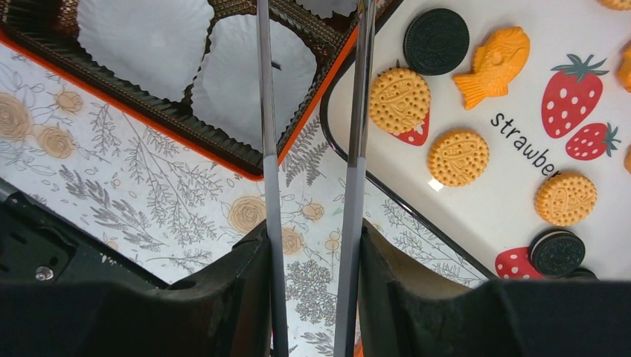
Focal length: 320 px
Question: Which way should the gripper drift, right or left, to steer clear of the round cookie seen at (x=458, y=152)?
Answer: left

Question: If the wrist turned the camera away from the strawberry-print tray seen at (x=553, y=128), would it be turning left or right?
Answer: left

